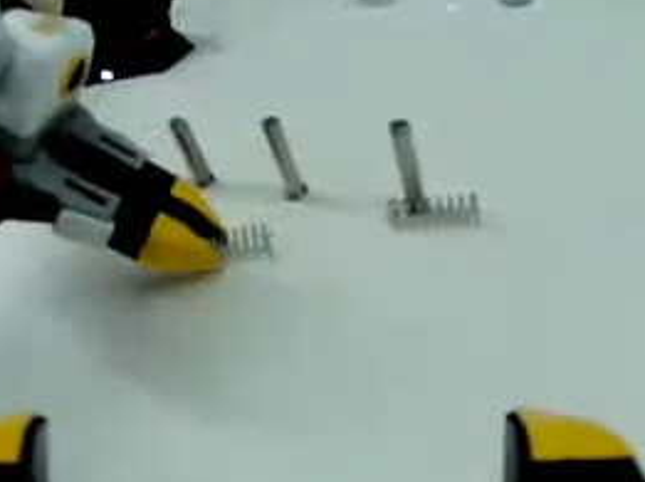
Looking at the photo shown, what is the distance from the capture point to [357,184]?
1.100 feet

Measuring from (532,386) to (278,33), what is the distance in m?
0.516

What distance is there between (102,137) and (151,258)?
0.084 meters

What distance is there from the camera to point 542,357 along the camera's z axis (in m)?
0.211

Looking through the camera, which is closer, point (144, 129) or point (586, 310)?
point (586, 310)

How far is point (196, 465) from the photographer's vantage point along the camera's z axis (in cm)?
21.6

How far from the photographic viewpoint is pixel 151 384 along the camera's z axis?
257mm

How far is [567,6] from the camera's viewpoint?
1.475 feet

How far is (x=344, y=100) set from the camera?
42.4 centimetres

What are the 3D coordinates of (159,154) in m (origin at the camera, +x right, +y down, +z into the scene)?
(-0.146, -0.076, 0.443)

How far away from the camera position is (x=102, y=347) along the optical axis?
28.5cm

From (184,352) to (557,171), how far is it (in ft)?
0.784

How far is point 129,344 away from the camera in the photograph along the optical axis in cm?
28.1

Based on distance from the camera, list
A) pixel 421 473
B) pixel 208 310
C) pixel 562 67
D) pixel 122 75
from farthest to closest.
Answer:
1. pixel 122 75
2. pixel 562 67
3. pixel 208 310
4. pixel 421 473

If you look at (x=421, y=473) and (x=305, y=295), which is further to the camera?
(x=305, y=295)

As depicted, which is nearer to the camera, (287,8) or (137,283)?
(137,283)

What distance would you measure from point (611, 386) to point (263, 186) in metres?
0.259

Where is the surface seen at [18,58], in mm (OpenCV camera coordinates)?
(-145, -84, 205)

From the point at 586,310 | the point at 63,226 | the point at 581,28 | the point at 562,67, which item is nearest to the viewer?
the point at 586,310

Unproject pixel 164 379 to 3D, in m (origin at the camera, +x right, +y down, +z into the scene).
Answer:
(-0.081, 0.074, 0.258)

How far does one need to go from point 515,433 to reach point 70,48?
249 mm

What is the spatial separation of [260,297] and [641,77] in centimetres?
32.3

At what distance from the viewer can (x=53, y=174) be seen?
0.249m
